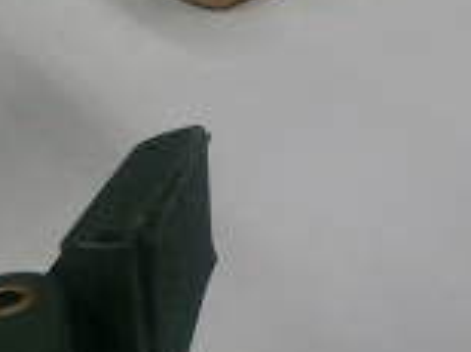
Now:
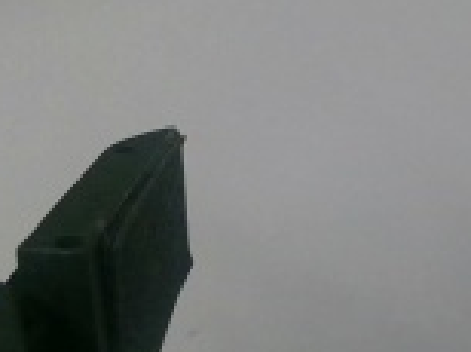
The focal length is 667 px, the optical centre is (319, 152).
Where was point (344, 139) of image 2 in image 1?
out of view
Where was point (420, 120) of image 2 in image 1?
out of view
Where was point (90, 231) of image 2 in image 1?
on the gripper
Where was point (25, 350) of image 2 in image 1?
on the gripper
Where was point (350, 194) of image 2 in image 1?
out of view
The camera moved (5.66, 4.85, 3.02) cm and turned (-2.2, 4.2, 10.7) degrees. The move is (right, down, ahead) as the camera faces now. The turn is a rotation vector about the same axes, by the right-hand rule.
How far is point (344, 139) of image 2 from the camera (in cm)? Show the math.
In image 1: out of view, so can't triangulate
Depth by eye: about 19.0 cm
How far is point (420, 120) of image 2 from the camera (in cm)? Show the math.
In image 1: out of view, so can't triangulate
Depth by eye: about 19.2 cm
